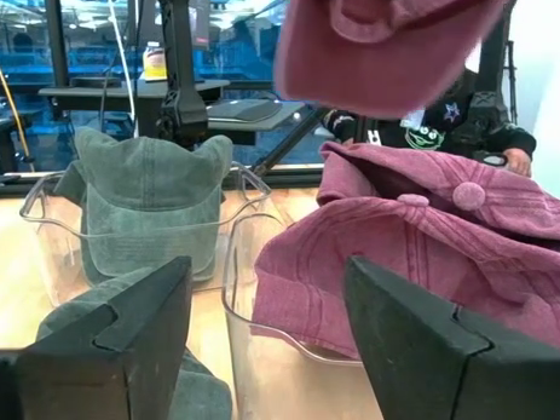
Should the TCP slide left or right to align with the maroon hat @ column 451, row 220?
(A) right (B) left
=> A
Side offset from my fingertips to the carried grey hat @ column 142, row 184?
(A) right: 0.112 m (B) left: 0.112 m
=> B
Robot self-check: advance 0.4 m in gripper direction; still short of the carried grey hat @ column 142, row 184?
(A) No (B) Yes
=> A
Tell me how far into the scene the maroon hat @ column 451, row 220 sits, measured from the camera.
(A) 0.230 m (B) 0.126 m
=> A
